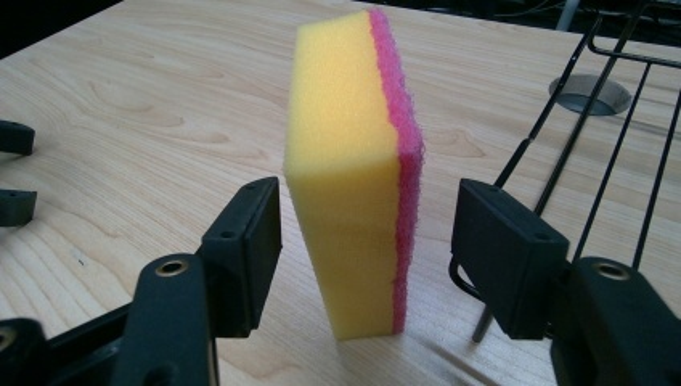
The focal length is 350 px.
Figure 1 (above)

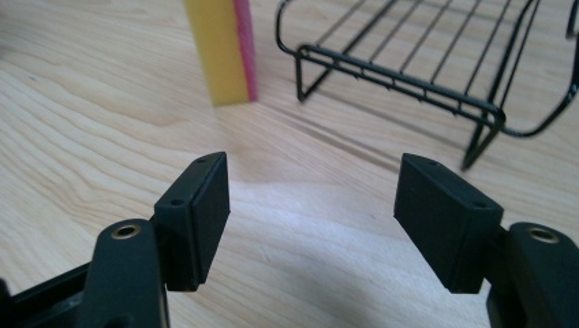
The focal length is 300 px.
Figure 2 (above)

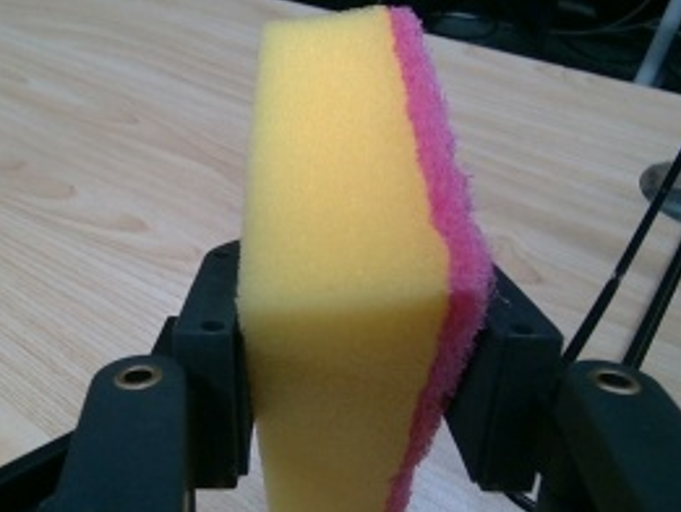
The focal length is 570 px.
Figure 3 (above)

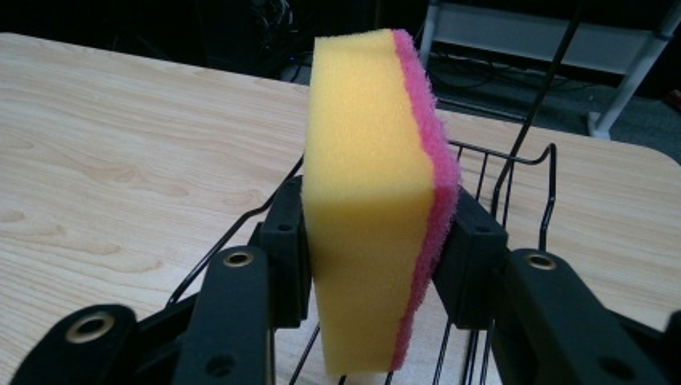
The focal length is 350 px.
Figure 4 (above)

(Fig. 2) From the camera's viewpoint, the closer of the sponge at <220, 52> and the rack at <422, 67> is the sponge.
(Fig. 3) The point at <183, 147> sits 30.0 centimetres from the camera.
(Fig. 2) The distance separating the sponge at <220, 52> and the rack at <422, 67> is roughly 14.8 centimetres.
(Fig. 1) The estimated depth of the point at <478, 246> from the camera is 9.2 centimetres.
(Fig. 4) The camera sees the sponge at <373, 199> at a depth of 6.0 centimetres.
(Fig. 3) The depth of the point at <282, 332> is 6.4 centimetres.
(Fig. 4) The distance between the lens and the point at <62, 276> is 21.1 centimetres.
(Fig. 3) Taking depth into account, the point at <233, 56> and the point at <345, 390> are 34.1 centimetres apart.
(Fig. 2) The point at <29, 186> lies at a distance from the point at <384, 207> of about 19.9 centimetres.
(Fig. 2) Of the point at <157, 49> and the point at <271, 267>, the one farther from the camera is the point at <157, 49>.
